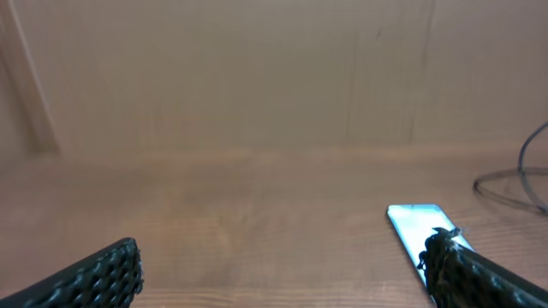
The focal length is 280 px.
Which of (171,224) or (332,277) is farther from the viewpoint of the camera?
(171,224)

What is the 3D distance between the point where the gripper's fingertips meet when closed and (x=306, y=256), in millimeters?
264

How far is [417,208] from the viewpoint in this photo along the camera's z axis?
1.311ft

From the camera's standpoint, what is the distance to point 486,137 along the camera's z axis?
2.074 feet

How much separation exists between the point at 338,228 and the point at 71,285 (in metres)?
0.36

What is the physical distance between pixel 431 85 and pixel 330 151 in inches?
10.06

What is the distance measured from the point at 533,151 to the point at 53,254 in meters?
0.85

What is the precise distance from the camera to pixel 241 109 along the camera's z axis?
607 millimetres

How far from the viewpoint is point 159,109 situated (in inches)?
23.84

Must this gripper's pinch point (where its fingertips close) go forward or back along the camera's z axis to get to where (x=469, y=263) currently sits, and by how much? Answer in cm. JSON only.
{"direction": "back", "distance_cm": 2.0}

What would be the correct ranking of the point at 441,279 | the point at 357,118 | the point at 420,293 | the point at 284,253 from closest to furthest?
the point at 441,279 → the point at 420,293 → the point at 284,253 → the point at 357,118

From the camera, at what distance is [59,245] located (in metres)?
0.37

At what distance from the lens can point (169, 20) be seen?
0.53m

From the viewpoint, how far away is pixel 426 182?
18.69 inches

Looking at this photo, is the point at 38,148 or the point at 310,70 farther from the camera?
the point at 38,148

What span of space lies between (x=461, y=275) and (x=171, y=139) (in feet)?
2.07

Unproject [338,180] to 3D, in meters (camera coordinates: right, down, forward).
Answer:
(0.113, 0.046, 0.494)

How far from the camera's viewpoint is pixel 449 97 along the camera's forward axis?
0.60 m

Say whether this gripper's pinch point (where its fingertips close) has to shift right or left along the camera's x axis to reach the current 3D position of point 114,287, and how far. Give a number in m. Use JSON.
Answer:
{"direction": "left", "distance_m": 0.044}

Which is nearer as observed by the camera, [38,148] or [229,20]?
[229,20]

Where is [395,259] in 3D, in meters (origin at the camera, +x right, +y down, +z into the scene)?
(0.143, 0.125, 0.329)

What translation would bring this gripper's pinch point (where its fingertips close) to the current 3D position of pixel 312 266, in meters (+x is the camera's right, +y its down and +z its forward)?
(0.046, 0.098, 0.231)

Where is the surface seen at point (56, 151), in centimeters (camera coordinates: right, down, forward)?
(-51.4, -0.9, 64.8)

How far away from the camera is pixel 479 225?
375mm

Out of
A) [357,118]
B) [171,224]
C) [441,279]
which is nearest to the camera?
[441,279]

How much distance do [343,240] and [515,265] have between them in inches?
7.50

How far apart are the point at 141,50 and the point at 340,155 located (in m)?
0.46
